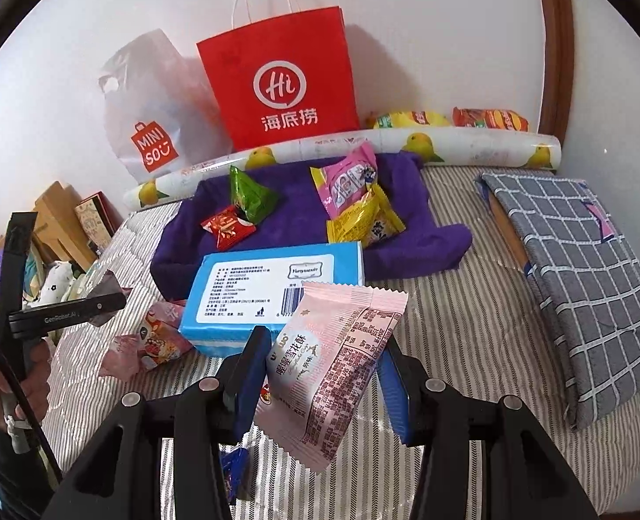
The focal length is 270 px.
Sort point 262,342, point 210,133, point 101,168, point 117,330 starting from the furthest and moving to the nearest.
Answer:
point 101,168, point 210,133, point 117,330, point 262,342

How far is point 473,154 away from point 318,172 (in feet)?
0.833

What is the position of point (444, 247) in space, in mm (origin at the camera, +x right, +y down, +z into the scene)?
(118, -12, 236)

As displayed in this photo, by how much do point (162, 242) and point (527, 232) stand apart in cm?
44.1

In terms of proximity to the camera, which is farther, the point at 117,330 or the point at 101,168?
the point at 101,168

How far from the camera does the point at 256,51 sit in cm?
30.8

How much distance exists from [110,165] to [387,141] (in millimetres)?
741

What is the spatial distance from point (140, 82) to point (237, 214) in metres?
0.296

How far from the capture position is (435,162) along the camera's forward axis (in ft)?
1.259

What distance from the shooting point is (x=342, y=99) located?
0.369 meters

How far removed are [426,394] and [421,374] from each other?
0.038ft

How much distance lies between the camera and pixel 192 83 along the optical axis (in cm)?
37.0

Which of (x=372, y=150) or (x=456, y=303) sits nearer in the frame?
(x=456, y=303)

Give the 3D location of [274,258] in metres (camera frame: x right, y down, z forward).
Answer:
(-0.039, -0.002, 0.232)

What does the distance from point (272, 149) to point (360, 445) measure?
400 mm

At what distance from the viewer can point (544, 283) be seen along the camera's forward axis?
0.637ft

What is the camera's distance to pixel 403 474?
0.479 feet

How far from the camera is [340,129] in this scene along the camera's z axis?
0.409 meters

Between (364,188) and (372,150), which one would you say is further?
(372,150)

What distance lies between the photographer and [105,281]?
212mm

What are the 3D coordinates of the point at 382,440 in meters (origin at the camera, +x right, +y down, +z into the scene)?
(0.047, 0.137, 0.169)

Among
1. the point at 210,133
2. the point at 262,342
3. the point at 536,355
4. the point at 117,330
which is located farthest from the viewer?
the point at 210,133

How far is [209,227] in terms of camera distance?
35.2 centimetres
